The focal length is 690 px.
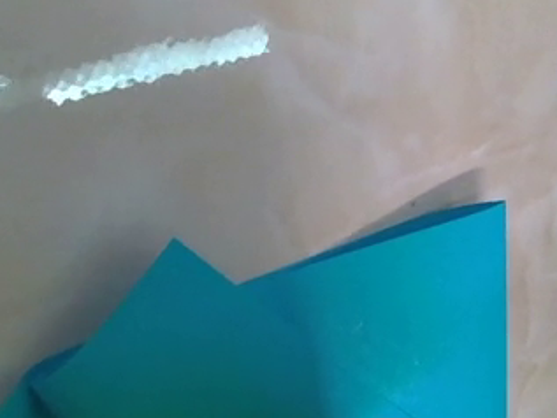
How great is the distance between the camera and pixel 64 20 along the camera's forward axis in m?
0.069

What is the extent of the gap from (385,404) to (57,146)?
6.4cm

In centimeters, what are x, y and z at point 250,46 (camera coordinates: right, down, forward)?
(-0.3, -1.9, 8.1)

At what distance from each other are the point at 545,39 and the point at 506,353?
0.055 metres

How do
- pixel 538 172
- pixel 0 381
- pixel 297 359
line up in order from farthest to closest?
pixel 538 172 > pixel 297 359 > pixel 0 381

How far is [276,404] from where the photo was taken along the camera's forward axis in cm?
9.3

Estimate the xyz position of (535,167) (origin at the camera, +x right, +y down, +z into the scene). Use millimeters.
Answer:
(44, -7, 117)

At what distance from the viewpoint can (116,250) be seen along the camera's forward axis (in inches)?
3.00

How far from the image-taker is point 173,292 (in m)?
0.081

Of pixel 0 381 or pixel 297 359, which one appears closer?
pixel 0 381

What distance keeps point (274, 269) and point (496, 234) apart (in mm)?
42

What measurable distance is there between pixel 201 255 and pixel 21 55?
0.030 metres

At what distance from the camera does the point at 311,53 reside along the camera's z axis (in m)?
0.086

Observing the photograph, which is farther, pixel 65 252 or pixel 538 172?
pixel 538 172

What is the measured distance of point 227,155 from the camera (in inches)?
3.23

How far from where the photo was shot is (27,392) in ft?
0.241

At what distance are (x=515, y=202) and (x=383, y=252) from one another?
0.032m

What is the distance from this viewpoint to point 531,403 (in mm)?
130

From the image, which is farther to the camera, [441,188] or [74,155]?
[441,188]

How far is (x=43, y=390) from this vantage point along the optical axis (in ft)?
0.242

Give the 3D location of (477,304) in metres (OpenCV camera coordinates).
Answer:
(0.033, 0.016, 0.112)

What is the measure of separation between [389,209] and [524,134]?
0.032m

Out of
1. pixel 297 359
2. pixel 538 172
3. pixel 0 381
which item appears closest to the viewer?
pixel 0 381
